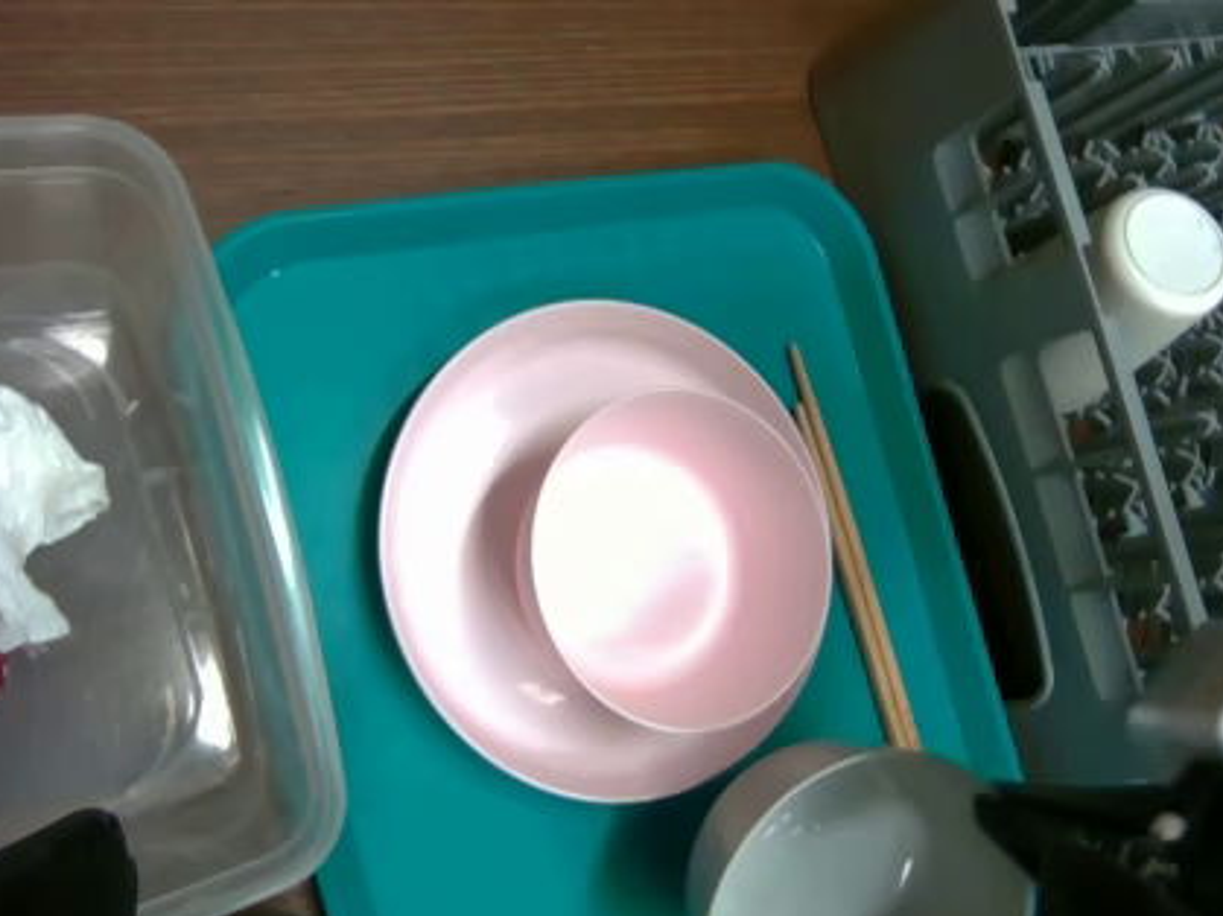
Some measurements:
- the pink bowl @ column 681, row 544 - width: 11.3 centimetres.
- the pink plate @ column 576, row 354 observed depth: 36.3 centimetres.
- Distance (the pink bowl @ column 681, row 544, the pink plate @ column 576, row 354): 8.5 centimetres.
